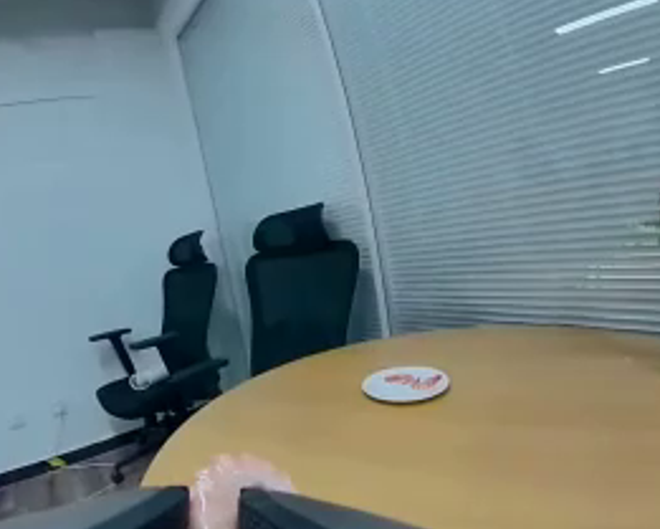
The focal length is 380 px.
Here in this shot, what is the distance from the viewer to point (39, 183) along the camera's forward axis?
5.307 ft

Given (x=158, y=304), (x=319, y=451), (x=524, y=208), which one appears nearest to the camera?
(x=319, y=451)

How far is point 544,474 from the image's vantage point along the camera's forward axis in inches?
15.41

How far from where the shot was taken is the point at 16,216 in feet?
5.020

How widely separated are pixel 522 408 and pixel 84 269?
6.559 feet

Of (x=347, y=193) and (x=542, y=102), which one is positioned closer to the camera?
(x=542, y=102)

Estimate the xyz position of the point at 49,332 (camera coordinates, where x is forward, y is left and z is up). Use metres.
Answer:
(1.603, 1.443, -0.345)

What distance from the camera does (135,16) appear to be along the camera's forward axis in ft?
6.646

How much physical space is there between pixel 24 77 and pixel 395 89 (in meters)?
1.974

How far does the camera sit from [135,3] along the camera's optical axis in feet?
6.667

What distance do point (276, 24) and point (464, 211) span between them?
1004 mm

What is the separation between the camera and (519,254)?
96.9 cm

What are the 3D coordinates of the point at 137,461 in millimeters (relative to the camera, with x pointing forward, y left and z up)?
(1636, 949, -1032)

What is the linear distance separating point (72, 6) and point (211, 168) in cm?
141.5

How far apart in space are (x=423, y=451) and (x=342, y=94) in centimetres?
110.6

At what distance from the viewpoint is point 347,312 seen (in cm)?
127.6

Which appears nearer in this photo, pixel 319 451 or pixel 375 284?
pixel 319 451

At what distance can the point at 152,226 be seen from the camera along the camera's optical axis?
200.9cm

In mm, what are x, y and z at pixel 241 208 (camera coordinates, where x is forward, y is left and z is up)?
(1853, 427, 281)

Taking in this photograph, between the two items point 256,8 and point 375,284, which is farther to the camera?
point 256,8

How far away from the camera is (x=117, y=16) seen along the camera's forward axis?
195.0 cm

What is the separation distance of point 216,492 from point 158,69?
257.1 cm

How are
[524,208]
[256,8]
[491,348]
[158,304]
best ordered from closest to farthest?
[491,348], [524,208], [256,8], [158,304]
